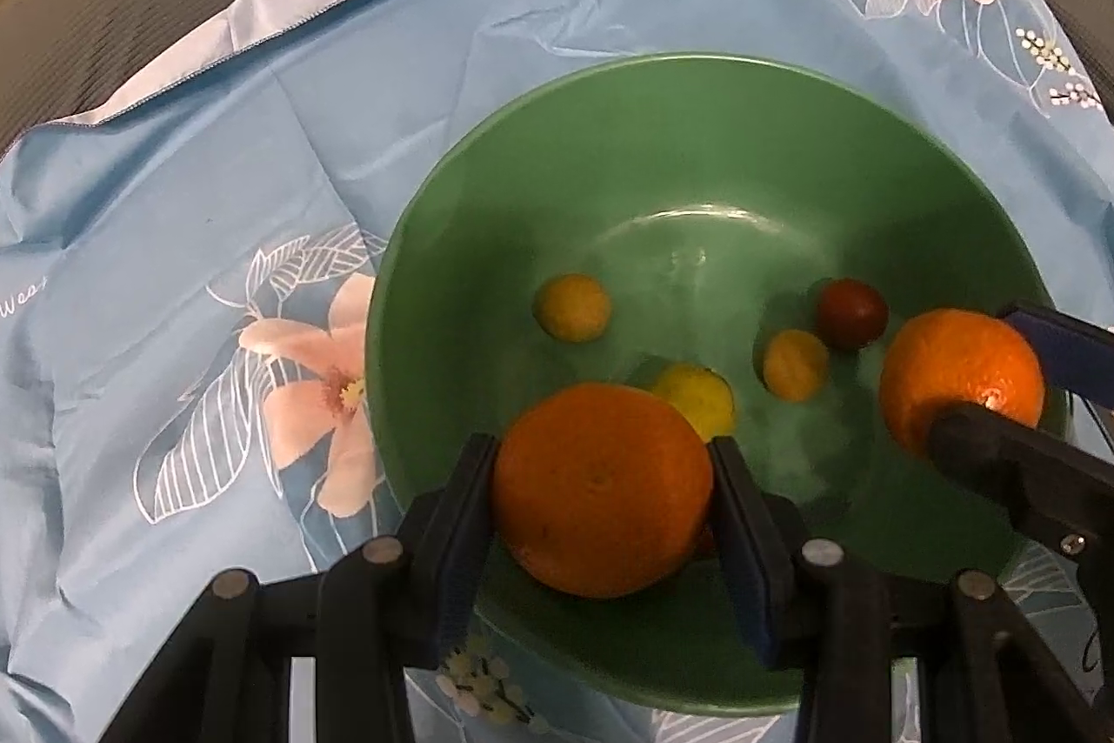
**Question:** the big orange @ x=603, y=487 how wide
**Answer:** 4.1 centimetres

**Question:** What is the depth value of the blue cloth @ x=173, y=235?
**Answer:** 24.3 centimetres

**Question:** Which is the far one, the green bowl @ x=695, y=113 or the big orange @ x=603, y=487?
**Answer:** the green bowl

